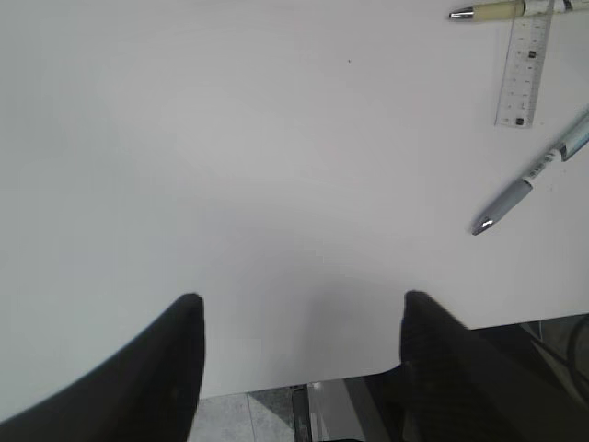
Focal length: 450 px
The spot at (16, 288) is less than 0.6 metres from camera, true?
Yes.
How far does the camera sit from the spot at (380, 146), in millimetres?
349 millimetres.
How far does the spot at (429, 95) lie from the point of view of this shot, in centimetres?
34.9 centimetres.
